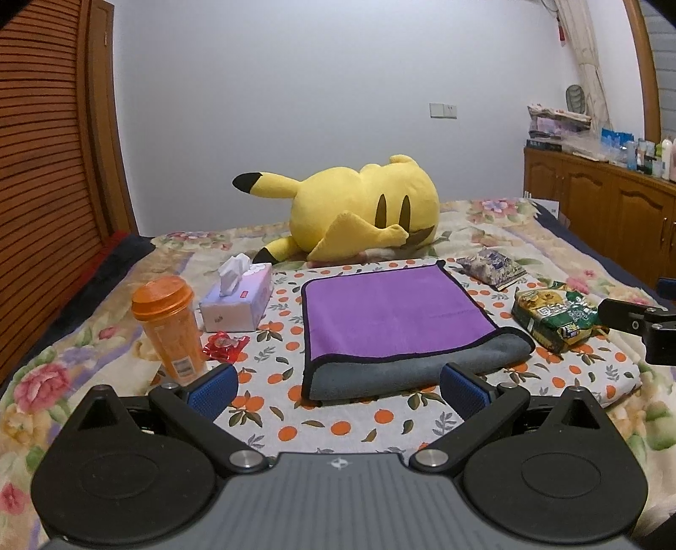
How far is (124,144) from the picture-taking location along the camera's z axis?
4.900 ft

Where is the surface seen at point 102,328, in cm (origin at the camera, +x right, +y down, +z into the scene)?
(-48.8, 7.4, 50.6)

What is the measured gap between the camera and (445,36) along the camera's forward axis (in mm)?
1356

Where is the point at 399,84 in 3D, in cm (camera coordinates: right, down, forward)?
(34.2, -120.4, 151.5)

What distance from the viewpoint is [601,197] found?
110.6 centimetres

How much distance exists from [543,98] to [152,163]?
2629mm

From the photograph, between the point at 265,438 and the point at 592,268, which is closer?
the point at 265,438

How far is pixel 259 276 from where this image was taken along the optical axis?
21.78 inches

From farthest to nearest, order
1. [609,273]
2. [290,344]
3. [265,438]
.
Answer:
[609,273] → [290,344] → [265,438]

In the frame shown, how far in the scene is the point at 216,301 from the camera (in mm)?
478

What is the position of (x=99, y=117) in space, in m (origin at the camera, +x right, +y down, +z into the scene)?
(-1.407, -1.019, 1.201)

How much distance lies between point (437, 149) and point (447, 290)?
58.45 inches

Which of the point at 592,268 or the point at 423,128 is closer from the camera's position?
the point at 592,268

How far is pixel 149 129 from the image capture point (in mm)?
1481

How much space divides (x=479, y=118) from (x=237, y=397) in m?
2.01

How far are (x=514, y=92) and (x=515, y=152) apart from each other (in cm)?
43.0

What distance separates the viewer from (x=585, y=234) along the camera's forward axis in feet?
4.24

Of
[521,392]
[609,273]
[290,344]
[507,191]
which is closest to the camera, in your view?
[521,392]

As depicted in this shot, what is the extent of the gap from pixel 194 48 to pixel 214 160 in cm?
76.1

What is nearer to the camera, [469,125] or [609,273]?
[609,273]

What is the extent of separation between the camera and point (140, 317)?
315 mm

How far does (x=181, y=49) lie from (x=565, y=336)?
2173mm

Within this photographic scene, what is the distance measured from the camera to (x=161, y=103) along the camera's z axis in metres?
1.42
